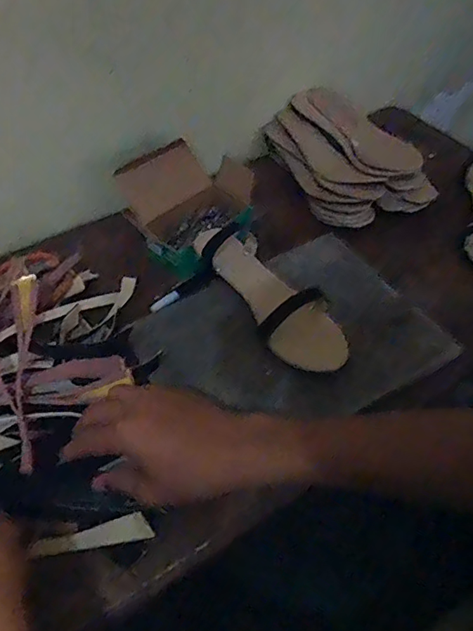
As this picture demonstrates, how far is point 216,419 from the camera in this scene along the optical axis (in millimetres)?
375

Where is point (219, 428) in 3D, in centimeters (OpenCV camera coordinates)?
(-1.3, 8.4, 36.7)

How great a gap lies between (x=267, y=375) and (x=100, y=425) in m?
0.181

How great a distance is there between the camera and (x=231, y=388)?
0.498 m

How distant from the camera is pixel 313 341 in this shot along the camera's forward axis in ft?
1.672

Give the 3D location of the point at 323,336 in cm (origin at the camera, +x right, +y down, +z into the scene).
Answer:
(8.9, 2.2, 51.2)

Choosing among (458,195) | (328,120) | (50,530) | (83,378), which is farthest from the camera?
(328,120)

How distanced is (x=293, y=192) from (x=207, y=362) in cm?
28.7

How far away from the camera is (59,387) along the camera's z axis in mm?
453

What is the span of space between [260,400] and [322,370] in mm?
68

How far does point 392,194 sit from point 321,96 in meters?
0.193

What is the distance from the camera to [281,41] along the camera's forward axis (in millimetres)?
687

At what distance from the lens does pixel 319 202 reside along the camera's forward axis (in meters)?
0.662

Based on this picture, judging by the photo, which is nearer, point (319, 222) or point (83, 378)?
point (83, 378)

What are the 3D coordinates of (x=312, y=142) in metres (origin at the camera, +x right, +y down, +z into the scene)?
(0.109, -0.250, 0.715)

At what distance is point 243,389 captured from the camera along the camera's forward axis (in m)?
0.494

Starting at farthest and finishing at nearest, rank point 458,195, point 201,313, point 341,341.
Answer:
1. point 458,195
2. point 201,313
3. point 341,341

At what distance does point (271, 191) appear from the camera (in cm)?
68.5

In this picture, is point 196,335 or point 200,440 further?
point 196,335

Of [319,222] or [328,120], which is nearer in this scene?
[319,222]

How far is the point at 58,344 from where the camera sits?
0.486 m

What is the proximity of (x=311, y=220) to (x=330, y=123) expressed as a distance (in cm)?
17.1

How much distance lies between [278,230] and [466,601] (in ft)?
1.638
